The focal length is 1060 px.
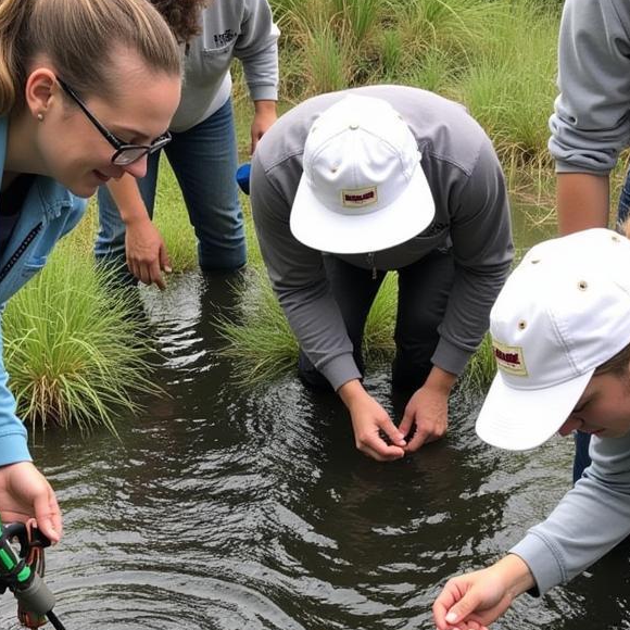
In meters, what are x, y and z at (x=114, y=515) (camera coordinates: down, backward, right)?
(0.70, -3.67, -0.70)

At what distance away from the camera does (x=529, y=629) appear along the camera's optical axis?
9.99 feet

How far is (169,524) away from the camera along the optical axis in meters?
3.62

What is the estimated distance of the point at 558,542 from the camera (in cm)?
247

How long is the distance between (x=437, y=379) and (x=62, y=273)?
1.84m

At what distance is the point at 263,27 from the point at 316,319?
1623 mm

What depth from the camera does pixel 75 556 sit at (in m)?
3.42

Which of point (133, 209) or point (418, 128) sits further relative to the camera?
point (133, 209)

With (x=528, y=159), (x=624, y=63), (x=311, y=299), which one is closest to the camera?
(x=624, y=63)

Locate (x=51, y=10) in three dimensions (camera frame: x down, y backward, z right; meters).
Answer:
(-0.56, -1.97, -0.49)

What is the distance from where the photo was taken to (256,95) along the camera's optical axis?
16.2 ft

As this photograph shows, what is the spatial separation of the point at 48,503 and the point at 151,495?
1288mm

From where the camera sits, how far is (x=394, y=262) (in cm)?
388

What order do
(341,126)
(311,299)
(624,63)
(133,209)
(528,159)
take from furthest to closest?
1. (528,159)
2. (133,209)
3. (311,299)
4. (341,126)
5. (624,63)

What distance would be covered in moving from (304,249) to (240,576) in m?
1.09

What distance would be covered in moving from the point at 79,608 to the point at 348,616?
0.81 m

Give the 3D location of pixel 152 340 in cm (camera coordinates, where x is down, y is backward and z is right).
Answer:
(12, -494, -76)

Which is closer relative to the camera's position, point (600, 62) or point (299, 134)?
point (600, 62)

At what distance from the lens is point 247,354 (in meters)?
4.73

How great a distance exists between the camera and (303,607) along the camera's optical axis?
3.16m

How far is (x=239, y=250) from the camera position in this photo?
545 cm

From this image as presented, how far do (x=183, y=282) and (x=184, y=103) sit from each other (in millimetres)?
1316

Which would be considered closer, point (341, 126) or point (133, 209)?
point (341, 126)
